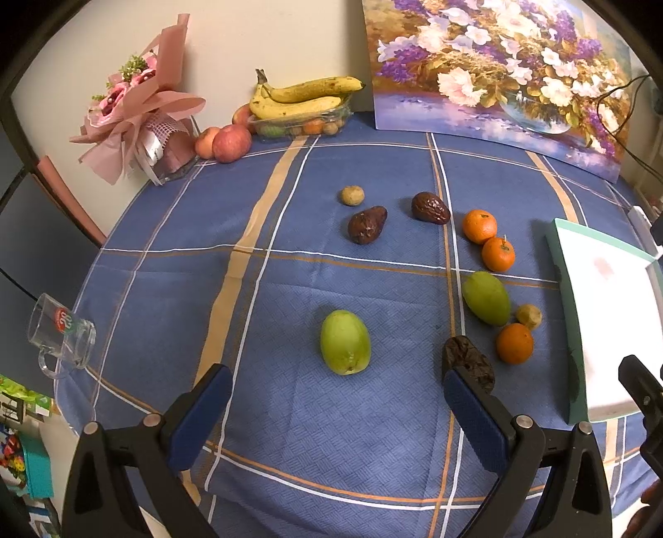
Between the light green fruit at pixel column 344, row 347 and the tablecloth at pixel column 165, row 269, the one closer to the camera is the light green fruit.
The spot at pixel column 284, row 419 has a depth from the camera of 18 cm.
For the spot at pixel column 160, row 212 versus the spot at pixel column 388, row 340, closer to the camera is the spot at pixel column 388, row 340.
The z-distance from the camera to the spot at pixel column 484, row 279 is 18 cm.
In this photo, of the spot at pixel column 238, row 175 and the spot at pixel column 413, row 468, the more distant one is the spot at pixel column 238, row 175.
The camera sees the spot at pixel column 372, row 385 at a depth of 19 cm.
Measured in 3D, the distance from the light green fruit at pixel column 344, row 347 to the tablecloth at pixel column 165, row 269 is 27 cm.
